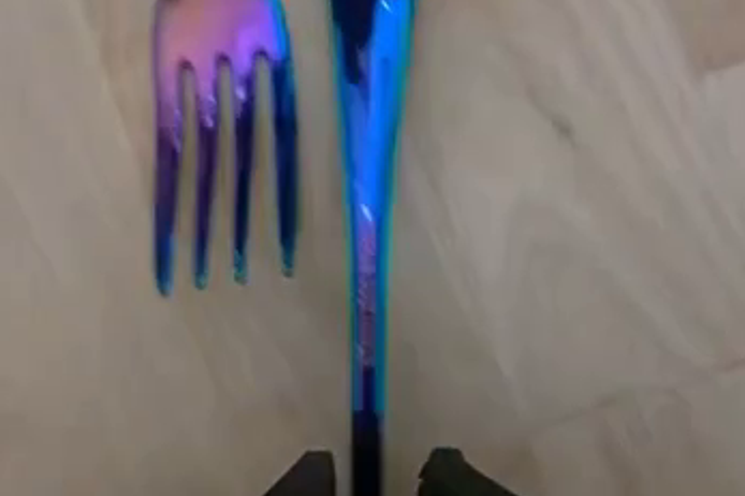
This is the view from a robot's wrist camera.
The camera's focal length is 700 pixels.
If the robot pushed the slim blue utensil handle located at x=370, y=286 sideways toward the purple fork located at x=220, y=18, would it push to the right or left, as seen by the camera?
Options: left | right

left

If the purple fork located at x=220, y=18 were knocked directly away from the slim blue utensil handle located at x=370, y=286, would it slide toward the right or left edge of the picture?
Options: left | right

left

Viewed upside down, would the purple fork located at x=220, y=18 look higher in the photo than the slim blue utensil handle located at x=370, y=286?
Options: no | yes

no

